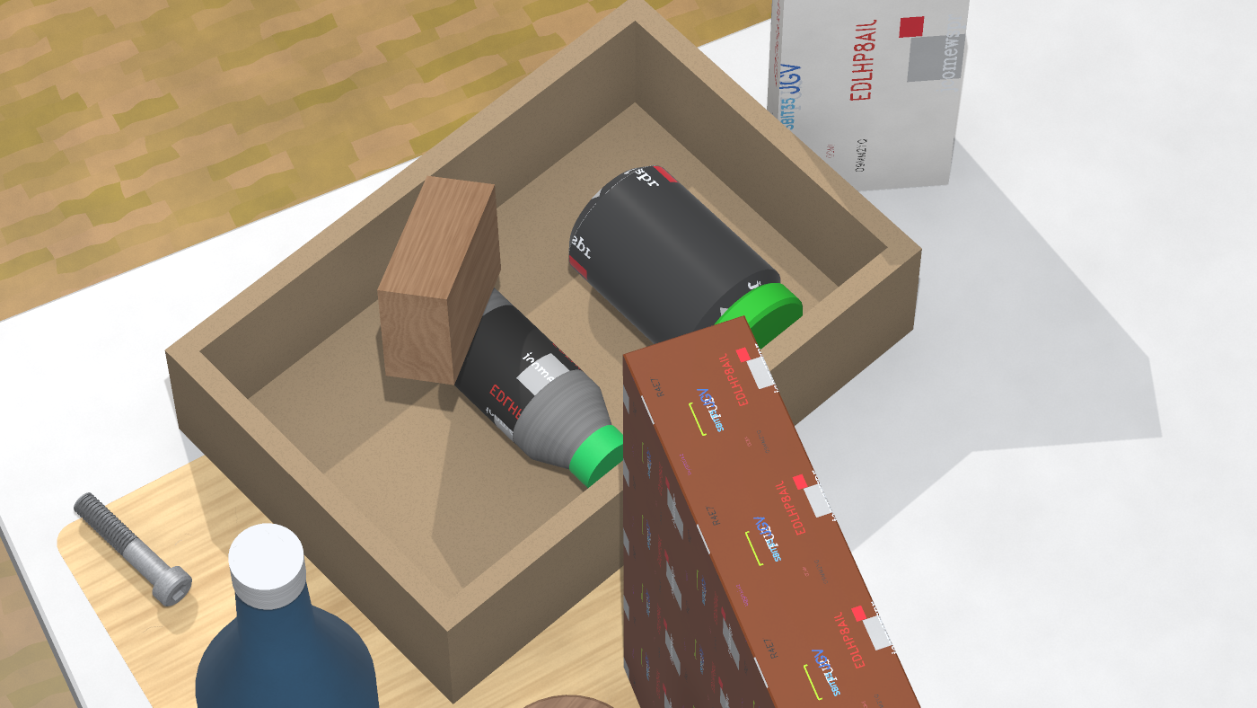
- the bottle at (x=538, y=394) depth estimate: 2.08 meters.
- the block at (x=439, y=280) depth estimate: 2.03 meters.
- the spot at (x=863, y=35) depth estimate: 2.08 meters.
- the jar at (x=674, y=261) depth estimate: 2.10 meters.
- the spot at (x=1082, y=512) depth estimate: 2.10 meters.
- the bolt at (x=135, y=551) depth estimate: 2.08 meters.
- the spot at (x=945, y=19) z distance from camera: 2.07 meters.
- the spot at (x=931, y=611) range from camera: 2.08 meters.
